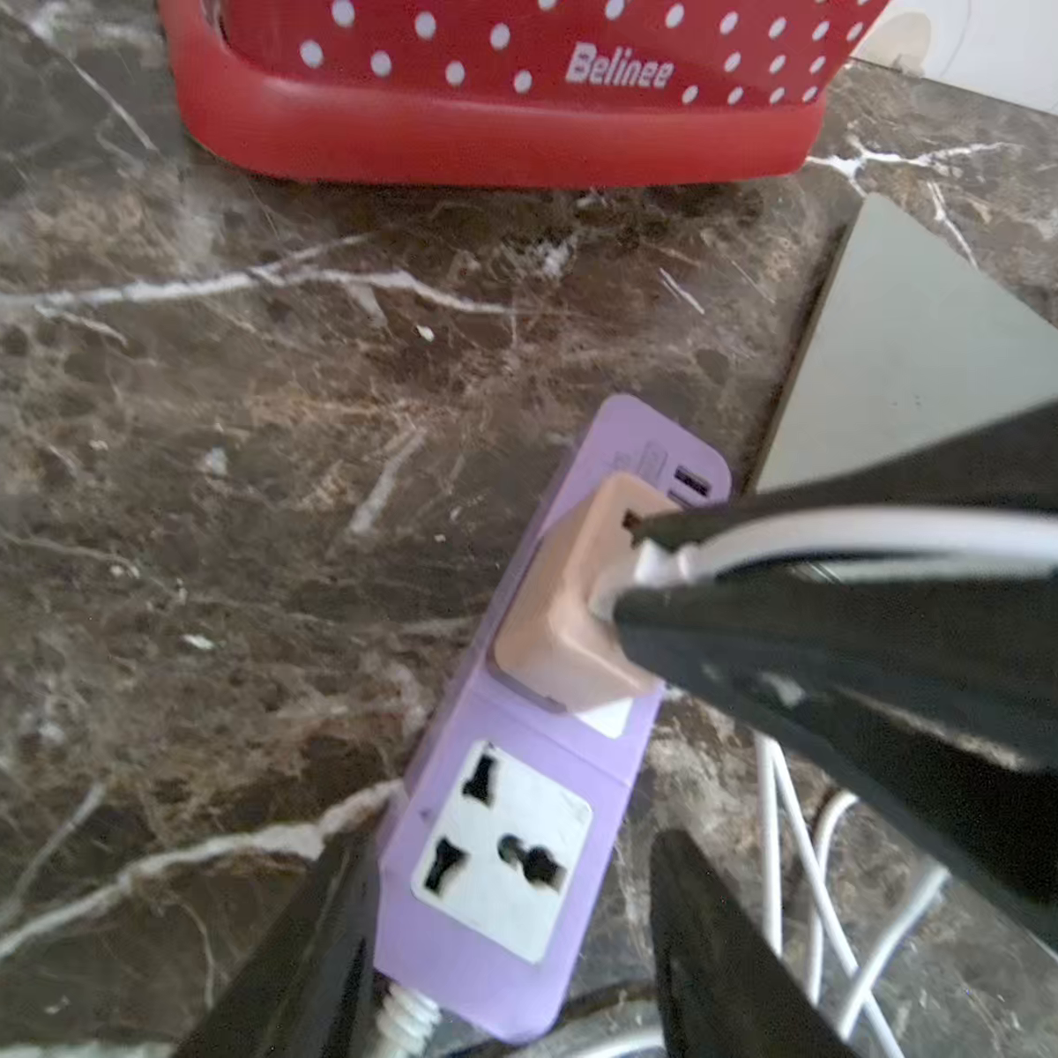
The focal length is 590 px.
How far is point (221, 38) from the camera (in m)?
0.176
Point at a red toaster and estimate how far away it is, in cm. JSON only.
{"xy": [489, 93], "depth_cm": 19.9}
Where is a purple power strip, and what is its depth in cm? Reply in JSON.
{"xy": [501, 989], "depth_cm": 12.8}
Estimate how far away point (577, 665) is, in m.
0.115
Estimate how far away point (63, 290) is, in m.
0.181
